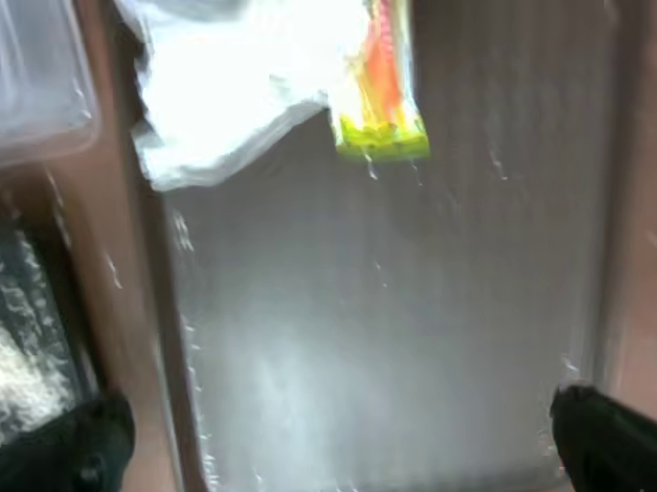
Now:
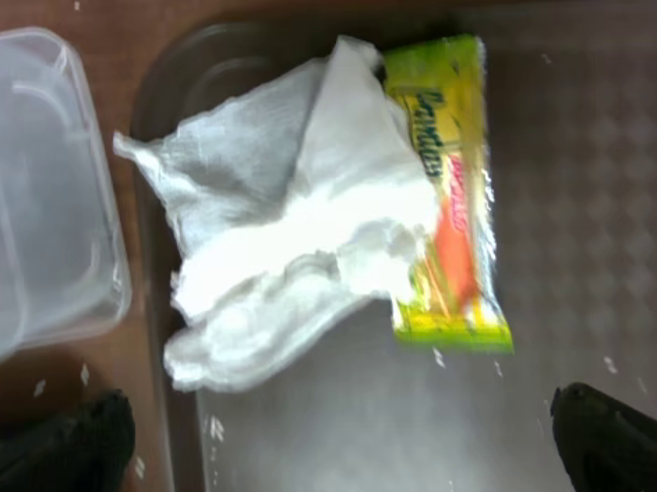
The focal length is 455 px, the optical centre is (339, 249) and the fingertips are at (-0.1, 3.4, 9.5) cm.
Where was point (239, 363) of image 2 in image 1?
[211, 163]
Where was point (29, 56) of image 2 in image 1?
out of view
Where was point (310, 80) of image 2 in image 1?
out of view
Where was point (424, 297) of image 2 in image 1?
[360, 111]
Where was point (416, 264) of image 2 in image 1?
[353, 78]
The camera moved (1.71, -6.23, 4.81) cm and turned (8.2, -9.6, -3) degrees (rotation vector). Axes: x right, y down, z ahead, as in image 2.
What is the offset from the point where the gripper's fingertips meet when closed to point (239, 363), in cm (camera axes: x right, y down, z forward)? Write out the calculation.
Match in image 1: (211, 163)
Lens distortion: small
With the camera's turn undone = (211, 163) rotated by (-8.2, 9.6, 3) degrees = (295, 227)
Shift in y = 227 - 363 = -136 px
Pixels from centre = 227 - 249 = -22 px
Depth = (focal length * move down - pixels from centre * move ahead) / shift = (455 * (-6.23) - (-22) * 4.81) / (-136) = (-2834.65 - (-105.82)) / (-136) = -2728.83 / (-136) = 20.1 cm
Right of the camera = (x - centre x) * depth / focal length = (239 - 339) * 20.1 / 455 = -4.4 cm
Down from the camera = (y - centre y) * depth / focal length = (363 - 249) * 20.1 / 455 = 5.0 cm
Offset = (right, down, depth) - fingertips = (-4.4, 5.0, 20.1) - (-0.1, 3.4, 9.5) = (-4.3, 1.6, 10.6) cm
Would closing now pinch that exact spot? no
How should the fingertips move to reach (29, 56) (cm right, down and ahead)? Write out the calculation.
Match in image 1: out of view, so can't triangulate
Depth: about 21.2 cm
Right of the camera: about -14.7 cm
Down from the camera: about -9.2 cm
Offset = (right, down, depth) - fingertips = (-14.7, -9.2, 21.2) - (-0.1, 3.4, 9.5) = (-14.6, -12.6, 11.7) cm
Would closing now pinch that exact spot? no
